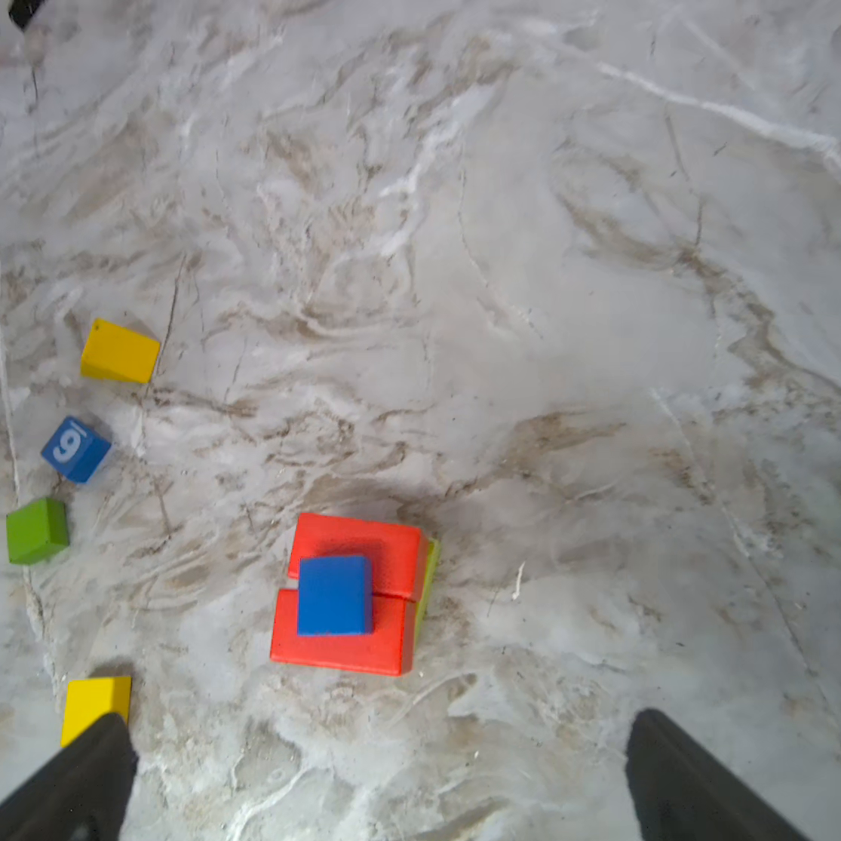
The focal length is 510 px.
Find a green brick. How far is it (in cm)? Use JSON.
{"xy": [37, 535], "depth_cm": 30.7}
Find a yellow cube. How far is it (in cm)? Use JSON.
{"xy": [93, 695], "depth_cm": 26.9}
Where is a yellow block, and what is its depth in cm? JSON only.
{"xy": [118, 356], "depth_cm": 33.4}
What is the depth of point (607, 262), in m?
0.296
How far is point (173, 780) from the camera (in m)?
0.262
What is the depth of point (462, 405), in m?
0.289
